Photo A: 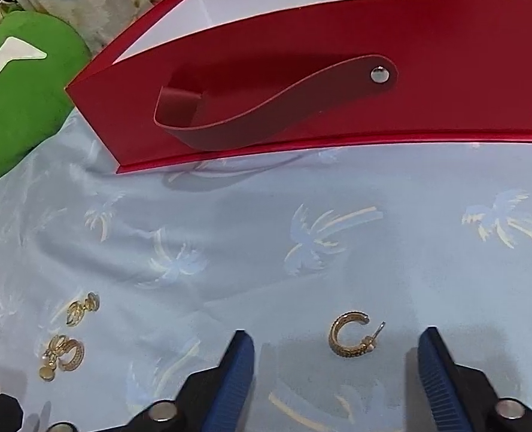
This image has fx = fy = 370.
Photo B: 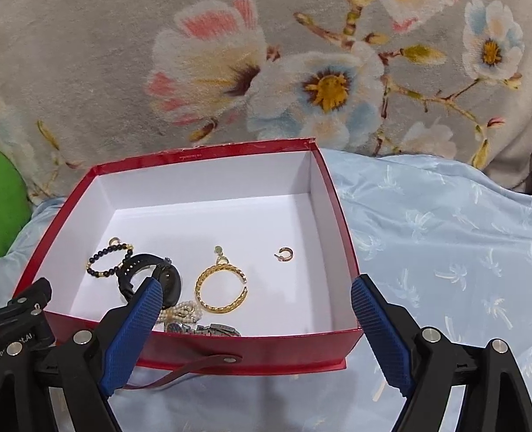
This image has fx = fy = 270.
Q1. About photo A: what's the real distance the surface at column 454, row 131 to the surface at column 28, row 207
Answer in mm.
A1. Approximately 401 mm

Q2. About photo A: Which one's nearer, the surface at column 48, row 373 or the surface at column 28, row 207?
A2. The surface at column 48, row 373

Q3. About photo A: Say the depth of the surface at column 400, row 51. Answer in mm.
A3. Approximately 166 mm

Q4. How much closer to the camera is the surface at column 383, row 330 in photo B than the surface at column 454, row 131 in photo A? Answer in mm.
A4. 114 mm

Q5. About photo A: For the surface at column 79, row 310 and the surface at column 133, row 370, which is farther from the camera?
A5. The surface at column 79, row 310

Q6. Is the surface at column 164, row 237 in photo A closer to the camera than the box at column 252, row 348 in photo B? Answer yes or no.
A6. No

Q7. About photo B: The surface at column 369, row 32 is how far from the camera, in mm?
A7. Approximately 283 mm

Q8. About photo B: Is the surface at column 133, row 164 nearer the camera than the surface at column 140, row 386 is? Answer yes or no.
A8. No

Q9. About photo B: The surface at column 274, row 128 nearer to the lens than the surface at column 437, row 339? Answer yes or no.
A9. No

